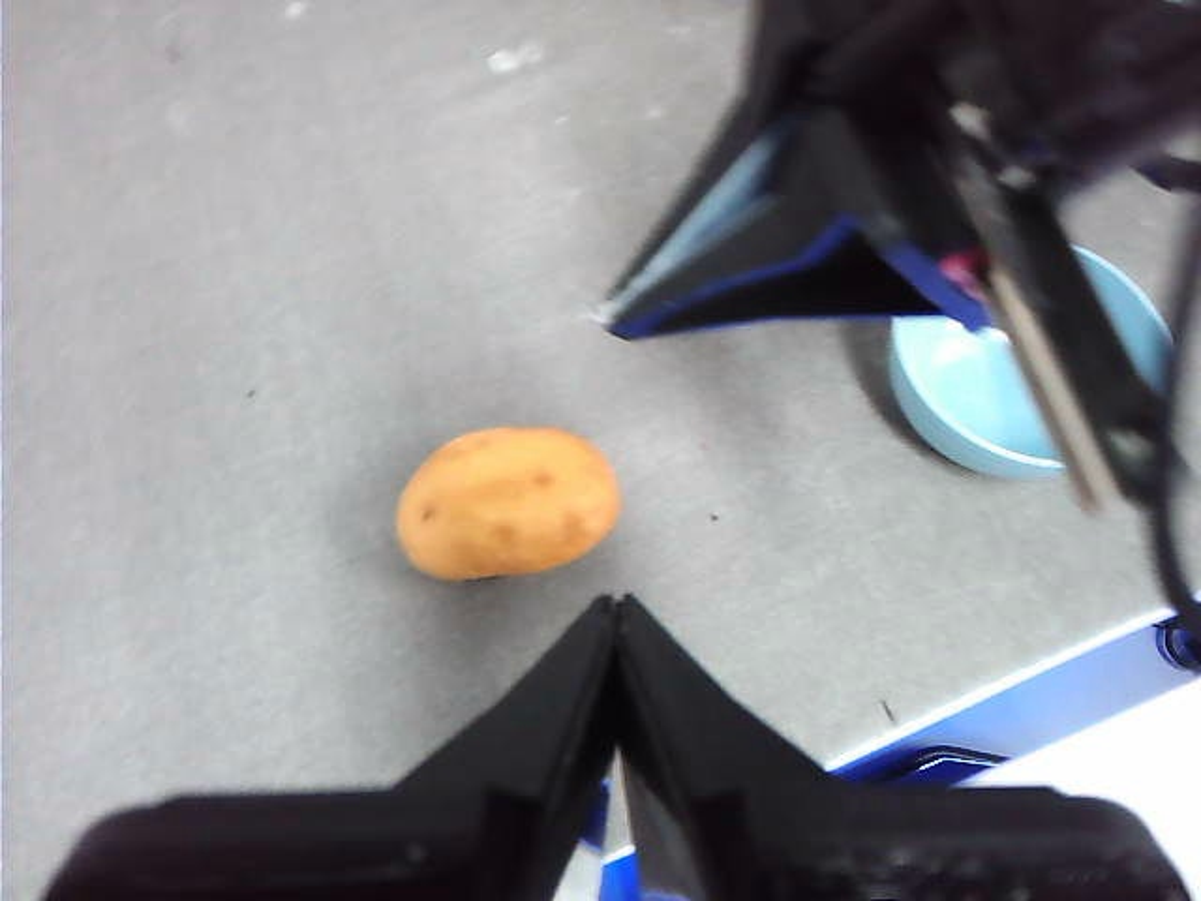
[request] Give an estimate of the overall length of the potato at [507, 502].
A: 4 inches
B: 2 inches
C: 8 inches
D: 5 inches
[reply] A
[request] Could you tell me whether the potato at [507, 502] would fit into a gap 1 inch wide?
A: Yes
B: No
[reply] B
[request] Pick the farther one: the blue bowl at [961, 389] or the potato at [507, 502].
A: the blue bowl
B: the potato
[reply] A
